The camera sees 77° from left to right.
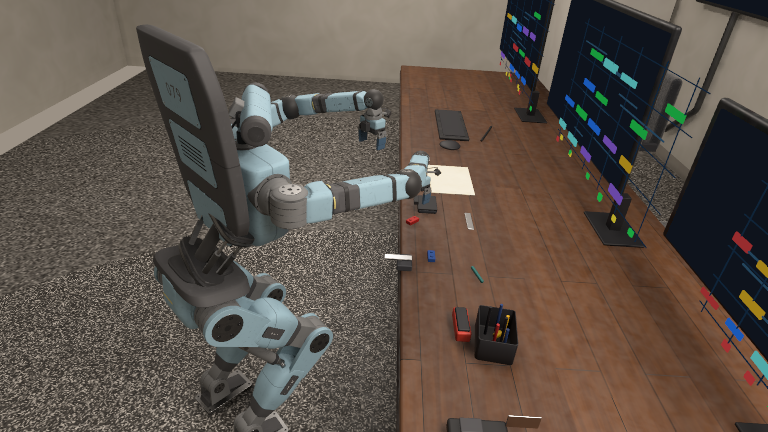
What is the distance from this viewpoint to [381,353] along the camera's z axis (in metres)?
2.498

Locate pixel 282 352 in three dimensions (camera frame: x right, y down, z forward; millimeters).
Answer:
(-411, 553, 1974)

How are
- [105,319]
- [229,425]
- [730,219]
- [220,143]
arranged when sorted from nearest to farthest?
[220,143] < [730,219] < [229,425] < [105,319]

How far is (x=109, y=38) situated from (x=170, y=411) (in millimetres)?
5626

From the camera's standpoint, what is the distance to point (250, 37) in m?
6.337

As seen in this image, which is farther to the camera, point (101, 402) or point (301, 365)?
point (101, 402)

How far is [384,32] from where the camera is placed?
6254mm

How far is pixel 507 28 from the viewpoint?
13.733 ft

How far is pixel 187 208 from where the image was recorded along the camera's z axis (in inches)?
140.96

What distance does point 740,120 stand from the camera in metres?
1.486

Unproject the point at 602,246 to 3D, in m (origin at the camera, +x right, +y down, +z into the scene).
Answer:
(0.949, 0.132, 2.118)

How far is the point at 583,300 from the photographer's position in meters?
1.802

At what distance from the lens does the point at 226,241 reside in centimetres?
152.1

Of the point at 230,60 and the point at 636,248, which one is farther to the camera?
the point at 230,60

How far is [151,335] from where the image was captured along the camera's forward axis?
251.4 centimetres

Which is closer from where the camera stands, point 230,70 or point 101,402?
point 101,402

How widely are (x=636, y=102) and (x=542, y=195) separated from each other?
2.132 ft

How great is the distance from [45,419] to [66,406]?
0.277ft

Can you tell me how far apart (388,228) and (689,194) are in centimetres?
208.1

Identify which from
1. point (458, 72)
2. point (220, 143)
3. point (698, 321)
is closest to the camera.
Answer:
point (220, 143)

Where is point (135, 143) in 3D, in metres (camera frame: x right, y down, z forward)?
(-2.286, -0.667, 4.486)

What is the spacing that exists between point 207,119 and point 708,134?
63.09 inches

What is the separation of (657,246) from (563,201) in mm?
475
